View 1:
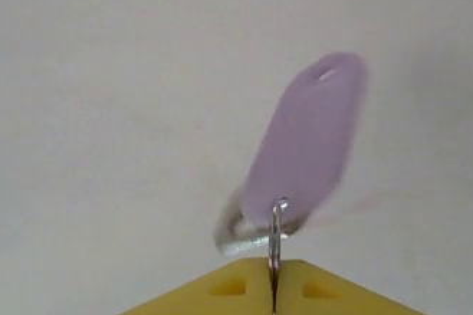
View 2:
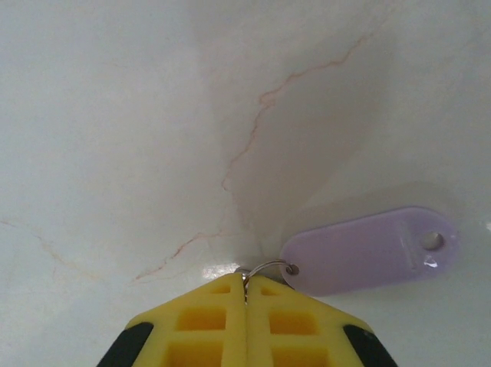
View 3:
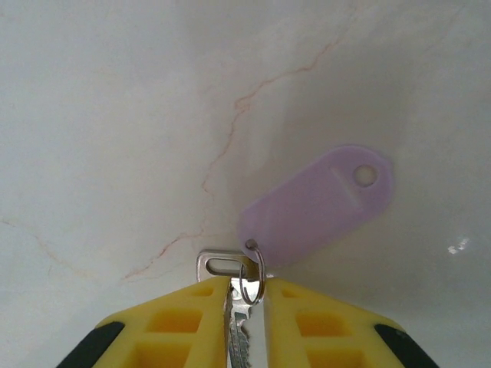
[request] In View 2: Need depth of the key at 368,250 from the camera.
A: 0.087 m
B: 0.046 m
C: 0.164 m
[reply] A
